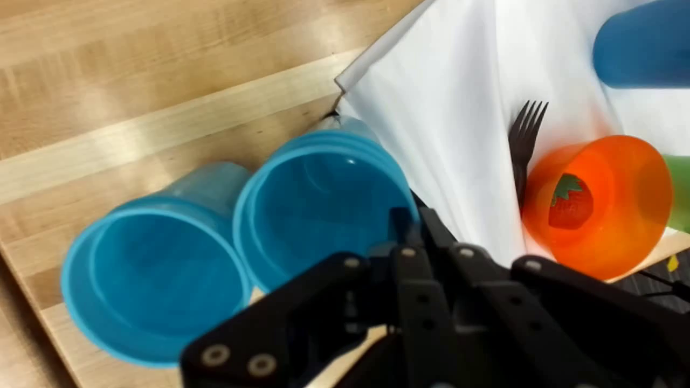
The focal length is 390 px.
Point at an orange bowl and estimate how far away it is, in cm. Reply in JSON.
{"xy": [620, 199], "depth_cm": 36.1}
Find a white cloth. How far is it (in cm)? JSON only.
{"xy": [432, 119], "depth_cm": 31.4}
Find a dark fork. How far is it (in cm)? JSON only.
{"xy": [523, 138], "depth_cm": 33.7}
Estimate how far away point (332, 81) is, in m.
0.294
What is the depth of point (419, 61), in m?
0.304
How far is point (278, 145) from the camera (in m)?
0.295
